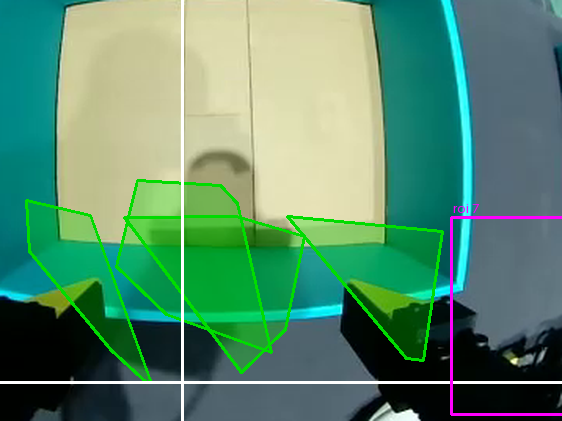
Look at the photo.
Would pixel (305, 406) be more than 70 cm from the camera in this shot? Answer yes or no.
no
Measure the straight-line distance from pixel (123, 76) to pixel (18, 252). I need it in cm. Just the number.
20.3
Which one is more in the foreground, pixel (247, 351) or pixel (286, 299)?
pixel (286, 299)
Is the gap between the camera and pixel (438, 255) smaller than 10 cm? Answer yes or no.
no
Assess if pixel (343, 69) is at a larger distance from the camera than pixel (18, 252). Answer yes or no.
yes
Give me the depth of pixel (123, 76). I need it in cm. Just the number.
29.0
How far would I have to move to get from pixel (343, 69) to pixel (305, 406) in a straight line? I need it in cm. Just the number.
40.9
